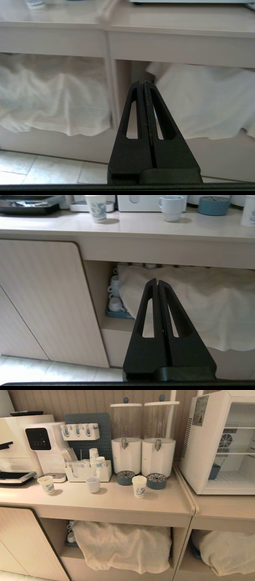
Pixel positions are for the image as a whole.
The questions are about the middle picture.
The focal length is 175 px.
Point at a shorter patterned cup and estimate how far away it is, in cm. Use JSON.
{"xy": [96, 208], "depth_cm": 59.0}
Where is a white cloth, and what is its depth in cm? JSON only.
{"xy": [211, 301], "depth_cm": 78.2}
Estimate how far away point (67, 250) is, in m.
0.604
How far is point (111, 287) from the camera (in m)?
0.917
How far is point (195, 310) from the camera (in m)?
0.814
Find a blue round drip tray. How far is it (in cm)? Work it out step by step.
Position in the image: (212, 205)
Edges: (198, 205), (229, 206)
Size in pixels = sqrt((229 - 198)**2 + (206 - 205)**2) = 31 px
Actual size ~ 11.6 cm
Distance = focal length * actual size / size in pixels = 175 * 11.6 / 31 = 65.5 cm
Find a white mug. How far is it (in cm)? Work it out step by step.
Position in the image: (170, 208)
Edges: (160, 208), (182, 208)
Size in pixels = 182 - 160 = 22 px
Actual size ~ 7.6 cm
Distance = focal length * actual size / size in pixels = 175 * 7.6 / 22 = 60.5 cm
